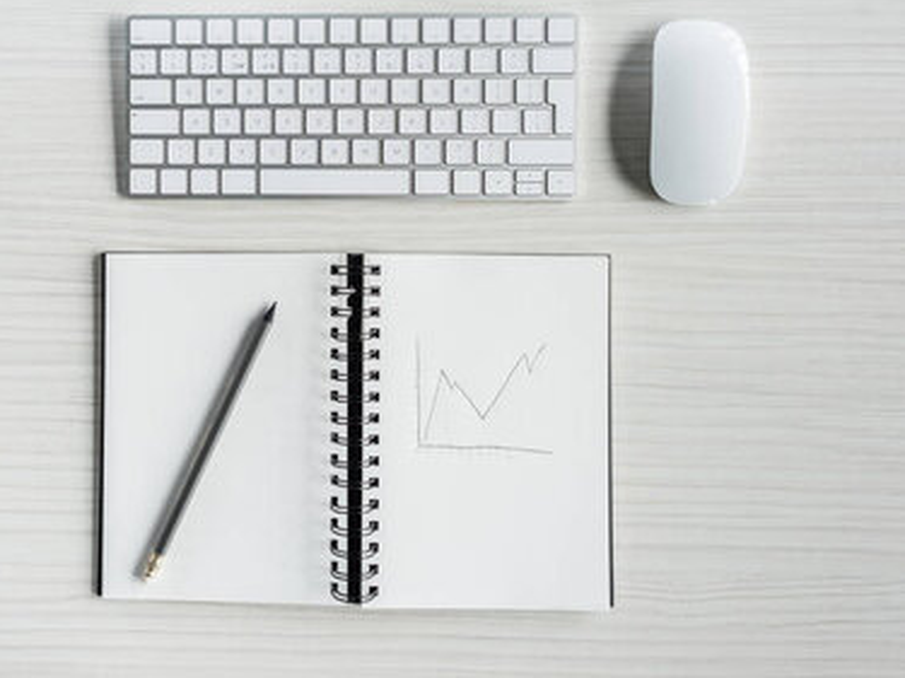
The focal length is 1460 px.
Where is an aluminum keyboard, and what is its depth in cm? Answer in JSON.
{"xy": [351, 104], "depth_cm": 91.7}
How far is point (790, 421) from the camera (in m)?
0.908
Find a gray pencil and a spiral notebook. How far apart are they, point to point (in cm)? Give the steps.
Gray pencil: at (206, 442), depth ≈ 90.7 cm
Spiral notebook: at (363, 428), depth ≈ 90.8 cm
Difference in the image plane ≈ 9.8 cm
Depth difference = 90.8 - 90.7 = 0.1 cm
Straight-line distance = √(difference in the image plane² + depth difference²) = √(9.8² + 0.1²) = 9.8 cm
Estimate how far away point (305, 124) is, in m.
0.915
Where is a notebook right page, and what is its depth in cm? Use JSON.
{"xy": [493, 433], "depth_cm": 90.8}
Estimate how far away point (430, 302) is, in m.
0.914
